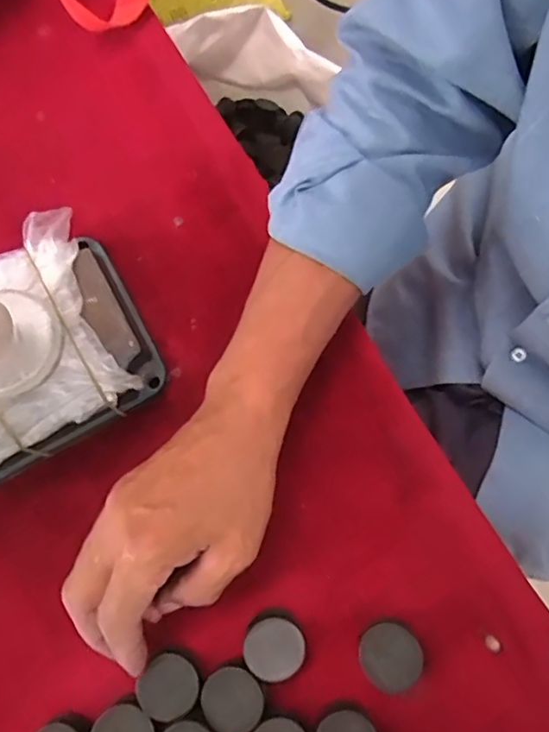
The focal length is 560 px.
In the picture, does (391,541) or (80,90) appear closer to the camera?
(391,541)

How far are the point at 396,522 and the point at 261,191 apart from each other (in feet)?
0.745

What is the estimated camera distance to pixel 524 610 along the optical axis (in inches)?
12.99

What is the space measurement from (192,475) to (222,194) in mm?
189

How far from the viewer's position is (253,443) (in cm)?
29.3

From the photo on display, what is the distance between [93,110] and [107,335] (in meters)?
0.176

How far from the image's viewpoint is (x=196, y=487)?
0.280 m

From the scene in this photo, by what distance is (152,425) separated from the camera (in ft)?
1.154

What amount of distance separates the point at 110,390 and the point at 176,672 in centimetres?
15.9

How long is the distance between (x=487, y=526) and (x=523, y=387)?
4.66 inches

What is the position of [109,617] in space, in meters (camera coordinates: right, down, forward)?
(-0.080, 0.122, 0.280)

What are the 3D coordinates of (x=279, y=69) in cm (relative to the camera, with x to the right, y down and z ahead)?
(0.5, -32.3, 59.0)

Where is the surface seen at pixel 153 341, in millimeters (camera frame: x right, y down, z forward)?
(-77, -16, 355)

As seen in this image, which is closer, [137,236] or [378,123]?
[378,123]

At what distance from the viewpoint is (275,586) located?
1.083ft

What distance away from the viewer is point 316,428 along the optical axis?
13.40 inches

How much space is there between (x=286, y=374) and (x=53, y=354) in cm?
13.0

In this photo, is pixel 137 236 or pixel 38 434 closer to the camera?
pixel 38 434

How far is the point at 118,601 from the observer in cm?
27.3

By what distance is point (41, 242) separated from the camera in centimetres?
32.5

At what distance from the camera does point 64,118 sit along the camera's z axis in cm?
38.6

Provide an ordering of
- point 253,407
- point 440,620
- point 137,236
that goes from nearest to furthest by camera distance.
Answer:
point 253,407
point 440,620
point 137,236

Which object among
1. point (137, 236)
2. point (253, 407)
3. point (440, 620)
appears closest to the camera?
point (253, 407)
